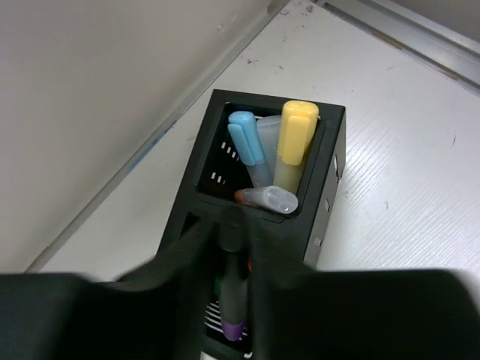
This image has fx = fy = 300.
how far from the organiser @ (x=330, y=172) are the gripper tips right now
Roughly is fine. Answer: 10cm
What distance along the pointing axis separates the jaws from the yellow-capped marker @ (x=298, y=133)? Roughly is fine. Answer: 7cm
Tell me the sideways offset of the yellow-capped marker @ (x=298, y=133) relative to the end effector. Roughly is fine. Answer: right: 4cm
Check whether the end effector's approach axis comes within 4.5cm of the light blue marker @ (x=245, y=139). Answer: yes
is the metal rail @ (x=397, y=31) on the gripper's right side Answer: yes
Sideways distance, fingertips to the pale marker @ (x=270, y=146)? Roughly is fine. Answer: right: 3cm
From the wrist camera view, how far is the dark marker @ (x=233, y=288) from the fingertips? Roughly is fine. Answer: 3cm
Robot self-check: advance 20cm in gripper direction; still short of the pale marker @ (x=270, y=146)? Answer: no
